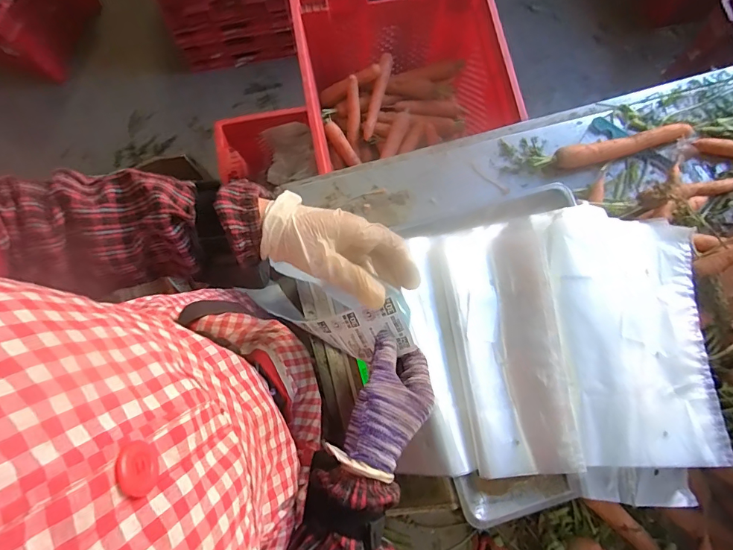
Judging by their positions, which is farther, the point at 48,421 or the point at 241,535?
the point at 241,535

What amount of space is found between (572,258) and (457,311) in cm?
13.9

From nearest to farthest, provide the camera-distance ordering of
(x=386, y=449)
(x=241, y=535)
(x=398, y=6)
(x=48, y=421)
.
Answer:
(x=48, y=421)
(x=241, y=535)
(x=386, y=449)
(x=398, y=6)

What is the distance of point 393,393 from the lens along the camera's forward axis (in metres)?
0.37

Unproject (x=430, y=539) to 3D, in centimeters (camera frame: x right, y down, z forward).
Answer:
(8.0, 33.3, 52.2)

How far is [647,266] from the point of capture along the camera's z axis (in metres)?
0.49

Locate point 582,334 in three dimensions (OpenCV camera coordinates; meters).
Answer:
(0.234, 0.065, 0.451)

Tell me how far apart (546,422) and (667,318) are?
7.58 inches

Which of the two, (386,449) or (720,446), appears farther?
(720,446)

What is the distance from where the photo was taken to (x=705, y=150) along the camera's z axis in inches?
25.26

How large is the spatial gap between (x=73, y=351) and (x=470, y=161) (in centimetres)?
54.9

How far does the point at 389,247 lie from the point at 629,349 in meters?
0.30

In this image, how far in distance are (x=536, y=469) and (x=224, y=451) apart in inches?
12.80

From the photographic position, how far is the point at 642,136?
0.61 m

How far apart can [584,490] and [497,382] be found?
0.446 ft

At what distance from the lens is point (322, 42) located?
3.379 feet

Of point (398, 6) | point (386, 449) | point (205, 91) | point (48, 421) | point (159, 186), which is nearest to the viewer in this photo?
point (48, 421)

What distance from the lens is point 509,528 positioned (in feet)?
1.72

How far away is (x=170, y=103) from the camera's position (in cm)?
157.3

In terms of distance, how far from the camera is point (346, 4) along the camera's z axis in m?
0.93

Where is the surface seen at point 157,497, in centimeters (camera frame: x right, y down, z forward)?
(-10.1, 10.7, 20.0)

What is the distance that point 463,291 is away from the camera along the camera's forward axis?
0.47 m

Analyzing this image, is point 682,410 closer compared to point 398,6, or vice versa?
point 682,410
